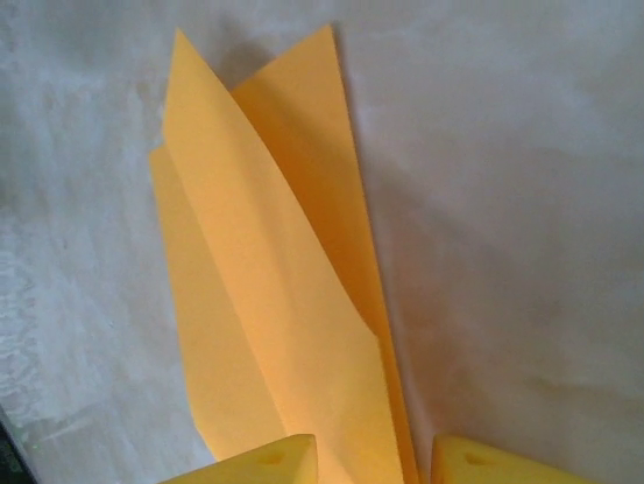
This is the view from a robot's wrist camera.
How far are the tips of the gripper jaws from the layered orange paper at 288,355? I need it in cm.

4 centimetres

